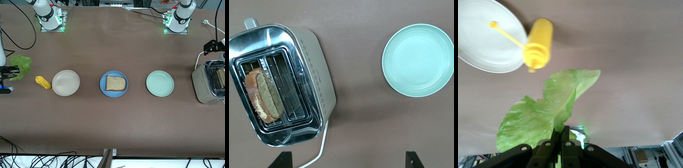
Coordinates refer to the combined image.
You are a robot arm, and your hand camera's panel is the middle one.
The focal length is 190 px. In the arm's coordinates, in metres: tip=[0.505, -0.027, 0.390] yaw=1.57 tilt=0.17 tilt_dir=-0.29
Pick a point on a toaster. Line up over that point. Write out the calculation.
Toaster: pixel (318, 81)
Where the gripper would land: (364, 70)
Offset right in the image ≈ -0.098 m
Offset up in the image ≈ 0.003 m
Image right, in the arm's axes = (cos(yaw), sin(yaw)) = (cos(1.57), sin(1.57)) = (0.001, 1.000)
Image up, in the arm's axes = (-sin(yaw), cos(yaw)) = (-1.000, 0.001)
Move = offset right × image right + offset up × image up = -0.098 × (0.001, 1.000) + 0.003 × (-1.000, 0.001) = (-0.003, -0.098) m
New position = tip + move = (0.505, -0.027) + (-0.003, -0.098) = (0.502, -0.125) m
Length of the move = √((-0.003)² + (-0.098)²) = 0.098 m
Lined up before the move (within 0.02 m)? 0.098 ≥ 0.02, so no
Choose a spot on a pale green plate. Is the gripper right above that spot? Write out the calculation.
Pale green plate: pixel (418, 59)
Where the gripper would land: (364, 70)
Offset right in the image ≈ 0.152 m
Offset up in the image ≈ 0.028 m
Image right, in the arm's axes = (cos(yaw), sin(yaw)) = (cos(1.57), sin(1.57)) = (0.001, 1.000)
Image up, in the arm's axes = (-sin(yaw), cos(yaw)) = (-1.000, 0.001)
Move = offset right × image right + offset up × image up = 0.152 × (0.001, 1.000) + 0.028 × (-1.000, 0.001) = (-0.028, 0.152) m
New position = tip + move = (0.505, -0.027) + (-0.028, 0.152) = (0.477, 0.125) m
Length of the move = √((-0.028)² + 0.152²) = 0.155 m
Lined up (within 0.02 m)? 0.155 ≥ 0.02, so no
